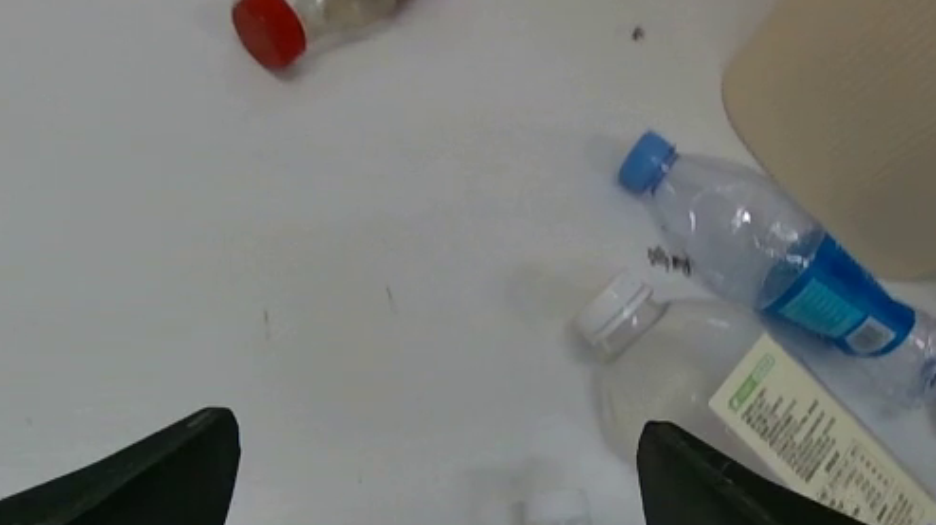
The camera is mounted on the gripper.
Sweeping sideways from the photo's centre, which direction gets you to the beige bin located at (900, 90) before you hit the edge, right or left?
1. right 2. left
1

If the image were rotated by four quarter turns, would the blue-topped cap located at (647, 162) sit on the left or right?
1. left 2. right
2

